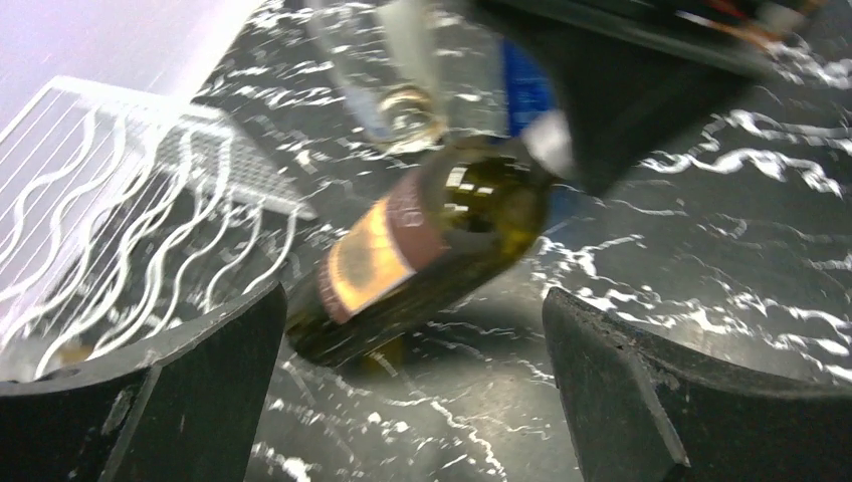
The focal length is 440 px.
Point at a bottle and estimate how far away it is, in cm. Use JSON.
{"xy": [445, 233], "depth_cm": 20.3}
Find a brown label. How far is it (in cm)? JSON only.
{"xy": [392, 245], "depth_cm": 21.9}
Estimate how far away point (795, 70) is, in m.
0.370
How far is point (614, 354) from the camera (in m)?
0.095
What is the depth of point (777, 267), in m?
0.303
